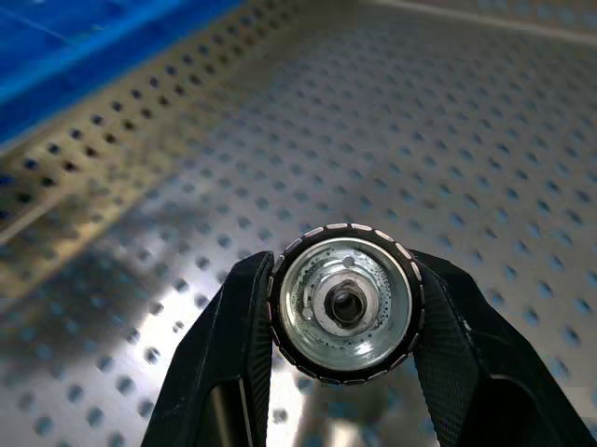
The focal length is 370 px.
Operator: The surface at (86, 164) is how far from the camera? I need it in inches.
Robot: Approximately 8.6 in.
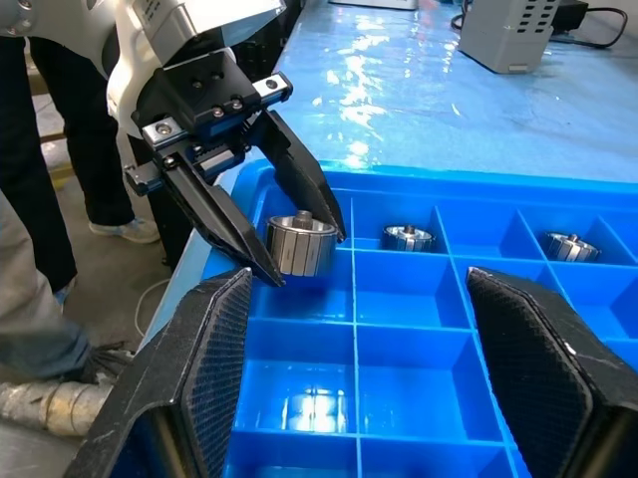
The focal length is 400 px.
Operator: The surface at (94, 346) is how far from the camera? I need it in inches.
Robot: Approximately 39.3 in.
